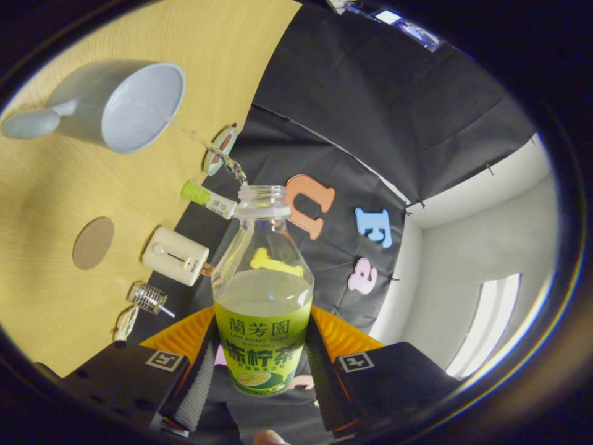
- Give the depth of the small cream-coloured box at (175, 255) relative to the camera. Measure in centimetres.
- 43.4 cm
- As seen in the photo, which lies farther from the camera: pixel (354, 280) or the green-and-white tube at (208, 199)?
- pixel (354, 280)
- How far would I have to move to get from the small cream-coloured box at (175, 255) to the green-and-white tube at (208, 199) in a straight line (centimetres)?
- 19.8 cm
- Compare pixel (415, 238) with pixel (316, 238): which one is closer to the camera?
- pixel (316, 238)
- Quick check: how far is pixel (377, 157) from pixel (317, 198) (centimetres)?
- 51.6 cm
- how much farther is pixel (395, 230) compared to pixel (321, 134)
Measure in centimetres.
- 34.8 cm
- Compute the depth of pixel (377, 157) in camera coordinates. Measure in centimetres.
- 111.2 cm
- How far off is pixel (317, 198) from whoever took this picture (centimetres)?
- 104.2 cm
